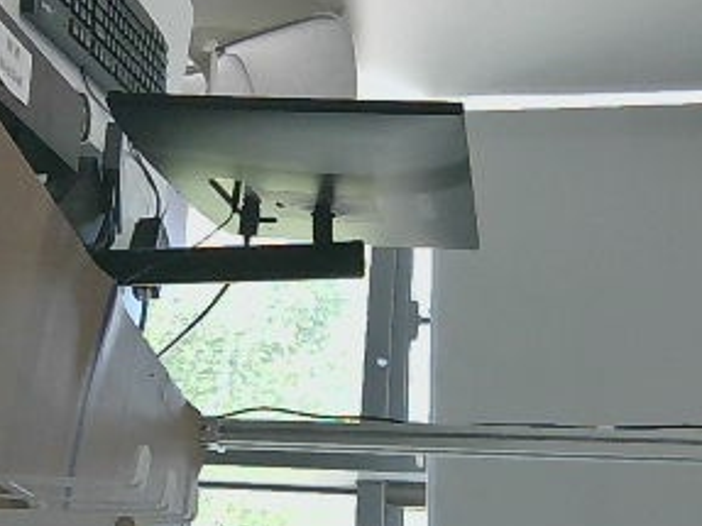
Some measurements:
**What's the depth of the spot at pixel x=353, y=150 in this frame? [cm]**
106.3

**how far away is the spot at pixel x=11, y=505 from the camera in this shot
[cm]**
85.5

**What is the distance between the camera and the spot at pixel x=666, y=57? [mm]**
2743

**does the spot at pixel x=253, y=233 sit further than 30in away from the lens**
Yes

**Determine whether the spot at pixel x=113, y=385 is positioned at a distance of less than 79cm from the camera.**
No

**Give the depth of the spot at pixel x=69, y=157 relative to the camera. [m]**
1.096

